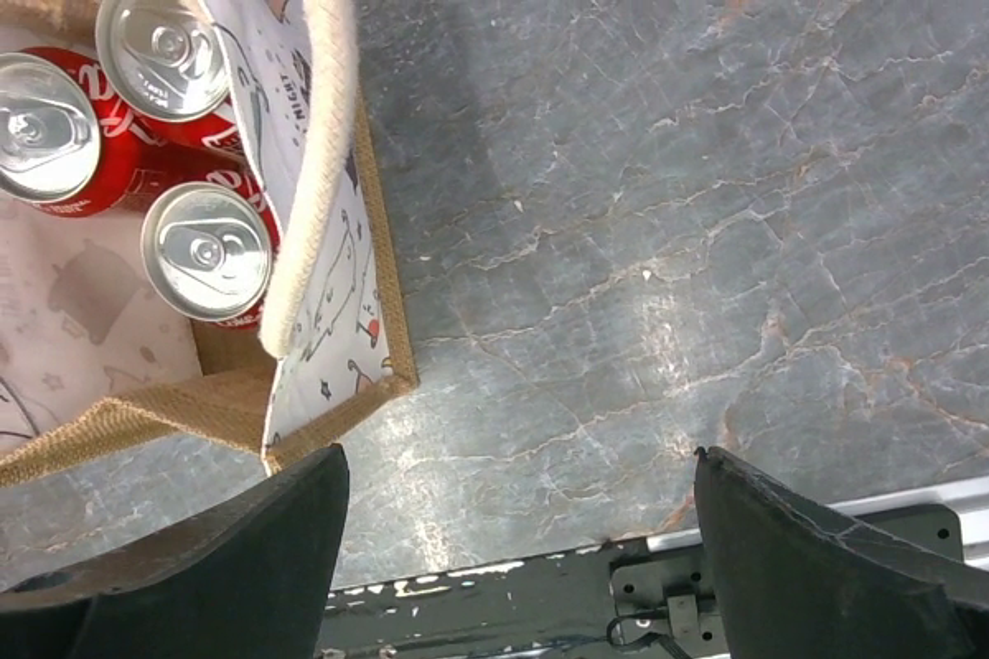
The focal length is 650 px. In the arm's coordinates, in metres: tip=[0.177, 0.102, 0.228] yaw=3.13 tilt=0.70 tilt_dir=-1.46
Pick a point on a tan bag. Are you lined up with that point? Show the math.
Tan bag: at (221, 407)
Going straight down, the gripper lands at: (563, 352)
Error right in the image ≈ -0.127 m
Error up in the image ≈ -0.007 m
Image right, in the arm's axes = (cos(yaw), sin(yaw)) = (cos(3.13), sin(3.13)) = (-1.000, 0.012)
Image up, in the arm's axes = (-sin(yaw), cos(yaw)) = (-0.012, -1.000)
Move = error right * image right + error up * image up = -0.127 * (-1.000, 0.012) + (-0.007) * (-0.012, -1.000) = (0.127, 0.005) m
New position = tip + move = (0.177, 0.102) + (0.127, 0.005) = (0.304, 0.107) m
Length of the move = sqrt(0.127^2 + 0.005^2) = 0.127 m
Lined up (within 0.02 m)? 0.127 >= 0.02, so no
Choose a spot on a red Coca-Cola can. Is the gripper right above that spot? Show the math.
Red Coca-Cola can: at (159, 50)
Going straight down, the gripper lands at: (563, 352)
Error right in the image ≈ -0.143 m
Error up in the image ≈ 0.125 m
Image right, in the arm's axes = (cos(yaw), sin(yaw)) = (cos(3.13), sin(3.13)) = (-1.000, 0.012)
Image up, in the arm's axes = (-sin(yaw), cos(yaw)) = (-0.012, -1.000)
Move = error right * image right + error up * image up = -0.143 * (-1.000, 0.012) + 0.125 * (-0.012, -1.000) = (0.141, -0.127) m
New position = tip + move = (0.177, 0.102) + (0.141, -0.127) = (0.318, -0.025) m
Length of the move = sqrt(0.141^2 + (-0.127)^2) = 0.190 m
Lined up (within 0.02 m)? 0.190 >= 0.02, so no
